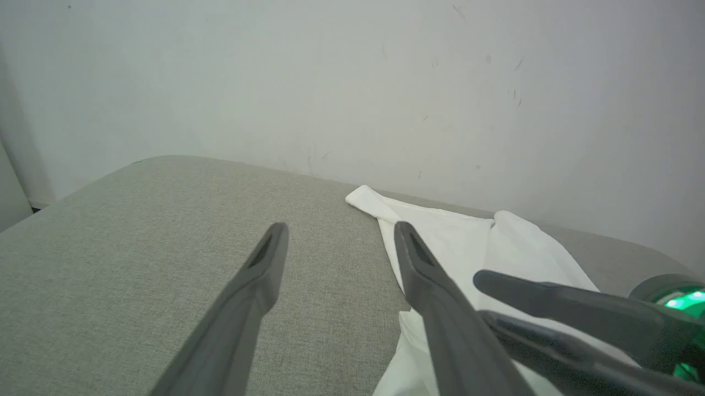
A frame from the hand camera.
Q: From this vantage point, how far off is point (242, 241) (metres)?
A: Maybe 0.291 m.
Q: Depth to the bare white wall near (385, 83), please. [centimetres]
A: Its depth is about 54.3 cm.
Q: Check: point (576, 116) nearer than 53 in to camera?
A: Yep.
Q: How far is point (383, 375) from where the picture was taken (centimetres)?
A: The depth is 19.1 cm.
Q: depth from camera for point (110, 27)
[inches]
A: 20.3 in from the camera.
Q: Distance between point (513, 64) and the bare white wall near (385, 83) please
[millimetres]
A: Around 248 mm, point to point.
